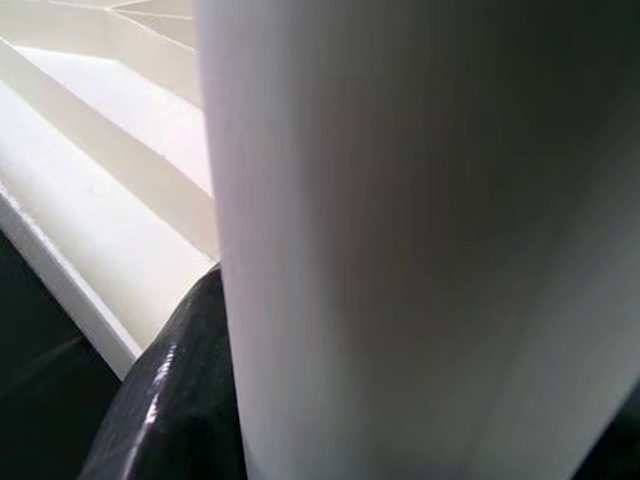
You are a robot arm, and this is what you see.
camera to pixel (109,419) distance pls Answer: 0.062 metres.
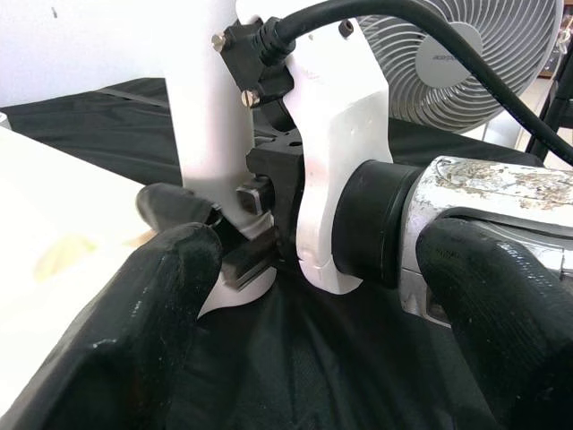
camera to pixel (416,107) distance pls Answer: 0.453 metres.
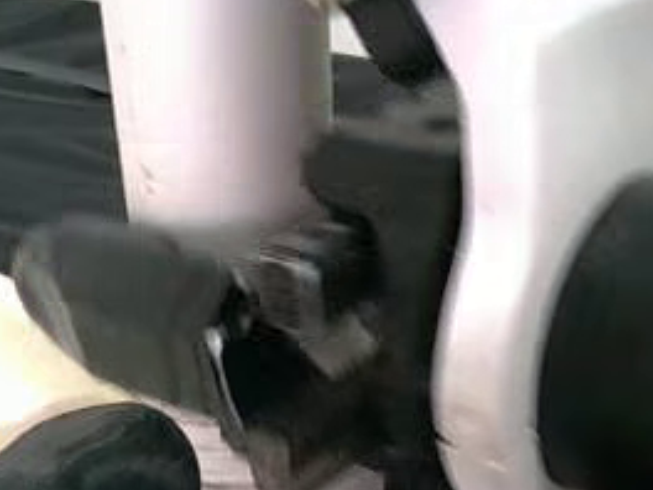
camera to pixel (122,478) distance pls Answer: 0.083 metres.
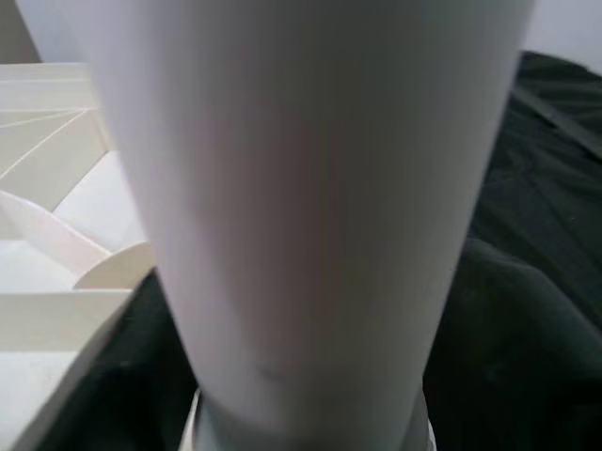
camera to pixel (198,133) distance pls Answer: 0.045 metres.
